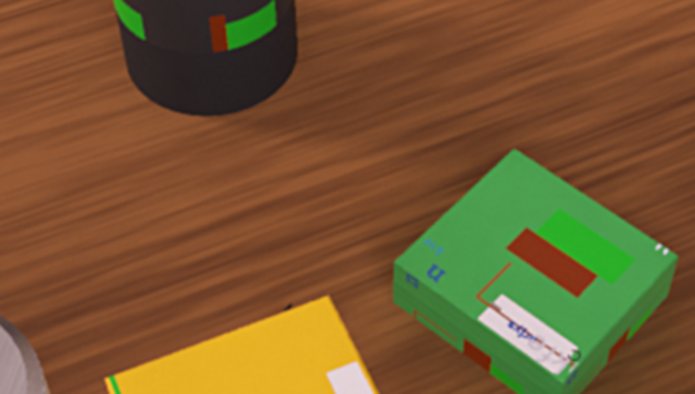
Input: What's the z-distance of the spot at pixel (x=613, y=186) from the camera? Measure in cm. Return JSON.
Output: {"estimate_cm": 61.4}
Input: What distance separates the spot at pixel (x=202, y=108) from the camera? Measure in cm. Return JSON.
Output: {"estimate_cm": 63.6}
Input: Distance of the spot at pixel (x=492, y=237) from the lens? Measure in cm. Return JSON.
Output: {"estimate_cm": 56.4}
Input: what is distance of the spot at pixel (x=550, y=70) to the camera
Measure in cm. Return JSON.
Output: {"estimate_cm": 65.4}
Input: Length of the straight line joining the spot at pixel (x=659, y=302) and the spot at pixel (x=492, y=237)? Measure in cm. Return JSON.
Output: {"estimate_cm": 7.3}
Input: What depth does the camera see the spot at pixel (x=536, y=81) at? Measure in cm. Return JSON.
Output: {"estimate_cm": 65.0}
